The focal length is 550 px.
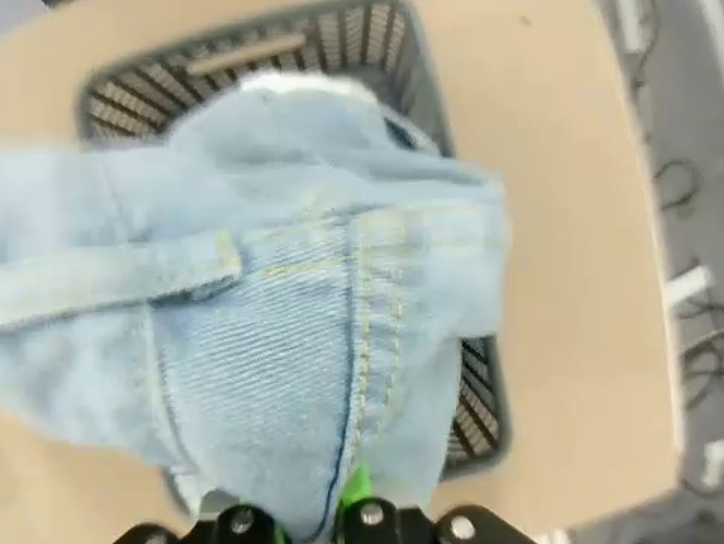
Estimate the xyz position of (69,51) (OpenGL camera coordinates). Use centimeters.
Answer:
(-26.4, 20.8, -42.6)

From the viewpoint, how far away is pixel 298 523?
0.347 feet

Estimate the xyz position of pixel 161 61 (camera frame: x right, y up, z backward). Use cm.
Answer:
(-12.6, 13.7, -31.7)

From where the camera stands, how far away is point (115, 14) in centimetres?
42.5

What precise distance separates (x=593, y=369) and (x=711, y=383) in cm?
126.2

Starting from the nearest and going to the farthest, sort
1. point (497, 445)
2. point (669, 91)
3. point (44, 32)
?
point (497, 445) → point (44, 32) → point (669, 91)

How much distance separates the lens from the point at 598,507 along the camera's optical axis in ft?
1.49

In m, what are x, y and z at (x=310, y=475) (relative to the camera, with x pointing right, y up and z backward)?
(-0.010, -0.041, -0.106)

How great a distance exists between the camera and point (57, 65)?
42.7 centimetres

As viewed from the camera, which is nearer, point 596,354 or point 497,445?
point 497,445

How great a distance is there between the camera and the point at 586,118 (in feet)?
1.42

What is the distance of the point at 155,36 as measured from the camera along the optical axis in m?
0.43

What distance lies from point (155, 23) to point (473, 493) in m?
0.50

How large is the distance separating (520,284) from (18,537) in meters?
0.56

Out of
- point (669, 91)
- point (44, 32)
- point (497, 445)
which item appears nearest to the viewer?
point (497, 445)

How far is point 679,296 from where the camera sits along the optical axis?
4.415 ft

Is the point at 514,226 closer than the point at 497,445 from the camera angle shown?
No

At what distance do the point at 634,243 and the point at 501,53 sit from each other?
19.7 cm

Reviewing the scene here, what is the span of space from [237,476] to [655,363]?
17.77 inches

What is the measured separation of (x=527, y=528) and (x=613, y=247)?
0.26 metres

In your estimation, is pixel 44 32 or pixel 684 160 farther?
pixel 684 160

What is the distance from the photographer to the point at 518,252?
0.44 metres

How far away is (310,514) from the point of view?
0.11 metres
